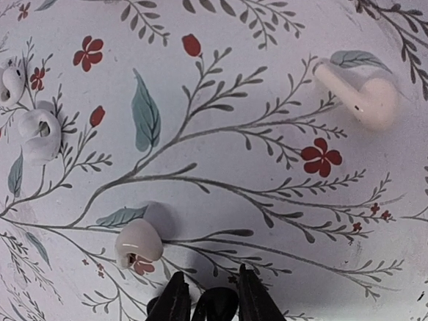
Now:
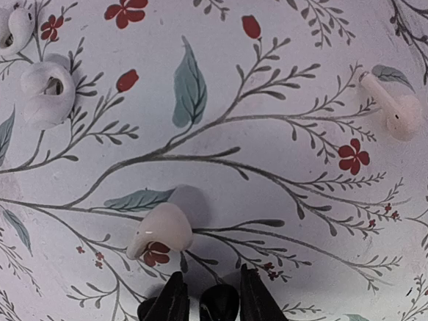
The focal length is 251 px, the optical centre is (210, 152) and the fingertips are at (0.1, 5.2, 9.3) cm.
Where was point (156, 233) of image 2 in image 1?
[131, 245]
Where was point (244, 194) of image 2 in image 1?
[208, 206]
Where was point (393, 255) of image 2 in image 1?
[391, 258]
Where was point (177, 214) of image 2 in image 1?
[146, 228]
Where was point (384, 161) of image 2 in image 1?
[361, 158]
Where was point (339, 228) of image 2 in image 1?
[316, 235]
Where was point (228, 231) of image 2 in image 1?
[200, 241]
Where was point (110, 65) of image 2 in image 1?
[83, 105]
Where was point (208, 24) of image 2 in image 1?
[153, 52]
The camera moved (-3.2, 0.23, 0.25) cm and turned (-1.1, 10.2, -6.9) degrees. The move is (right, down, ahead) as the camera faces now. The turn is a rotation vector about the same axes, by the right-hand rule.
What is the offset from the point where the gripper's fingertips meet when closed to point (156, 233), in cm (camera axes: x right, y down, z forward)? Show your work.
Same point in image 1: (131, 245)
Lens distortion: too large to triangulate
Estimated depth: about 7.9 cm
Right of the camera: about -1.8 cm
Down from the camera: about 2.7 cm
From the fingertips = (right, down, depth) - fingertips = (-1.8, 2.7, 7.9) - (0.1, 5.2, 9.3) = (-1.9, -2.5, -1.4) cm
If I closed now, would that point be between the fingertips? no
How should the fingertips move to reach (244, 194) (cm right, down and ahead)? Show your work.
Same point in image 1: (208, 206)
Lens distortion: small
With the camera's turn undone = (208, 206) rotated by (1.1, -10.2, 6.9) degrees = (157, 199)
Disparity in x = 157 - 244 = -87 px
Pixels from centre = 157 - 210 = -53 px
Depth = (focal length * move right - pixels from centre * move ahead) / disparity = (251 * (-3.2) - (-53) * 0.25) / (-87) = (-803.2 - (-13.25)) / (-87) = -789.95 / (-87) = 9.1 cm
Right of the camera = (x - centre x) * depth / focal length = (244 - 210) * 9.1 / 251 = 1.2 cm
Down from the camera = (y - centre y) * depth / focal length = (194 - 152) * 9.1 / 251 = 1.5 cm
From the fingertips = (right, down, depth) - fingertips = (1.2, 1.5, 9.1) - (0.1, 5.2, 9.3) = (1.1, -3.7, -0.2) cm
If I closed now, would that point be between the fingertips? no
